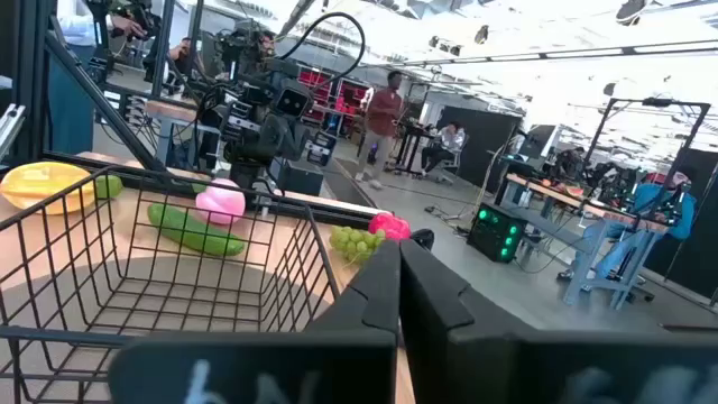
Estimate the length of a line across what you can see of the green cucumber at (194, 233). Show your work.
True span ≈ 15.2 cm
Edges: (147, 211), (238, 253)
Span in the image = sqrt((238 - 147)^2 + (253 - 211)^2) = 100 px
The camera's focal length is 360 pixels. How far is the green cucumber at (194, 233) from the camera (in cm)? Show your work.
Distance = focal length * true span / span in the image = 360 * 15.2 / 100 = 54.7 cm
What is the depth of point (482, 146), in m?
5.45
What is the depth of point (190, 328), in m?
0.37
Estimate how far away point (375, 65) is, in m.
5.61
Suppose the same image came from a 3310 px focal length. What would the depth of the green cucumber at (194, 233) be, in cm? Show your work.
Distance = focal length * true span / span in the image = 3310 * 15.2 / 100 = 503.1 cm
